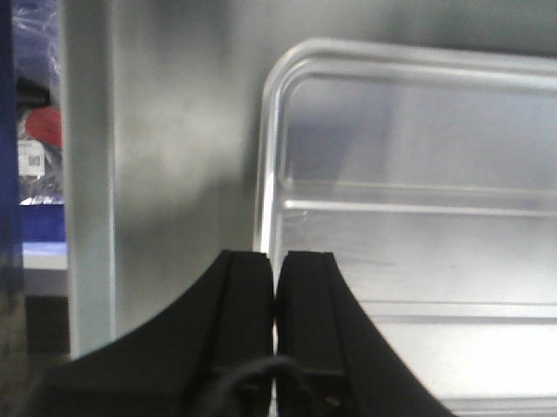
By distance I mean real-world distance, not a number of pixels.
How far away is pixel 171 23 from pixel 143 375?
120 millimetres

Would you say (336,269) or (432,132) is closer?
(336,269)

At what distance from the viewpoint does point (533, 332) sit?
18.0cm

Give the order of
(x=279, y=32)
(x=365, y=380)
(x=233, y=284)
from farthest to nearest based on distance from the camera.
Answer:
(x=279, y=32), (x=233, y=284), (x=365, y=380)

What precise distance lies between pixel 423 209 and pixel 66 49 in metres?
0.135

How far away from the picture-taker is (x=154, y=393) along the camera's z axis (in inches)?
2.19

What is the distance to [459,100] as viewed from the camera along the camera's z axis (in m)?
0.158

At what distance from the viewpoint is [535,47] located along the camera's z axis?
0.522ft

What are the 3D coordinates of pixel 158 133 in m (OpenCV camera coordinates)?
(-0.039, -0.020, 0.153)

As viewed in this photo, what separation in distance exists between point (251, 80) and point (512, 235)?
0.119 meters

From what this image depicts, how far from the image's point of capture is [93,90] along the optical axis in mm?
141

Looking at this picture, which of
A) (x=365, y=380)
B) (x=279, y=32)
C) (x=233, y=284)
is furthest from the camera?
(x=279, y=32)

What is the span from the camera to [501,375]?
0.588ft

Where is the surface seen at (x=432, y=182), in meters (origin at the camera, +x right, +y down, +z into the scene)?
(0.062, -0.002, 0.164)

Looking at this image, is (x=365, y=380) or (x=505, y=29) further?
(x=505, y=29)

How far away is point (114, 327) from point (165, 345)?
4.04 inches

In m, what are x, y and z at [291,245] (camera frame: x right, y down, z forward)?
(0.009, 0.021, 0.162)

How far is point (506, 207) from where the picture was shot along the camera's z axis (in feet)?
0.557

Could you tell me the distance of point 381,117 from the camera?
15.6 centimetres

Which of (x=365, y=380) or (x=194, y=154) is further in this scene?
(x=194, y=154)

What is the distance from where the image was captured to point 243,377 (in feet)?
0.233

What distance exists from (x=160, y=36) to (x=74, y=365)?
0.381 ft

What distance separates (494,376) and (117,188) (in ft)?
0.548
